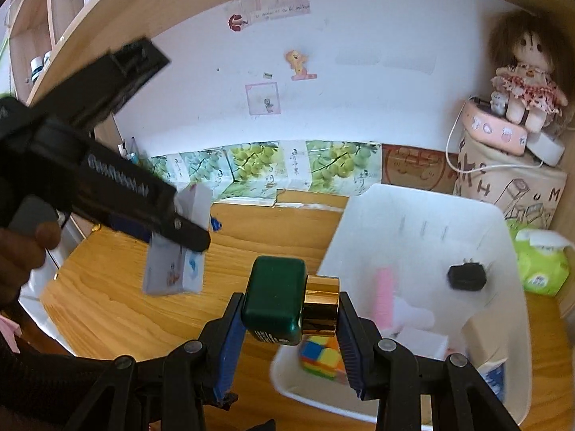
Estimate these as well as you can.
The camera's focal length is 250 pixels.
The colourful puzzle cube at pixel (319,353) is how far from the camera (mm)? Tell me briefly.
Roughly 226 mm from the viewpoint.
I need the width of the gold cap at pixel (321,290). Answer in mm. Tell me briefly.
Maybe 16 mm.
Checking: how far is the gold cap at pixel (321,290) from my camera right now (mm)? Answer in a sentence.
It's about 110 mm away.
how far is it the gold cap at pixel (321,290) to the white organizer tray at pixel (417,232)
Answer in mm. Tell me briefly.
Around 341 mm, point to point.
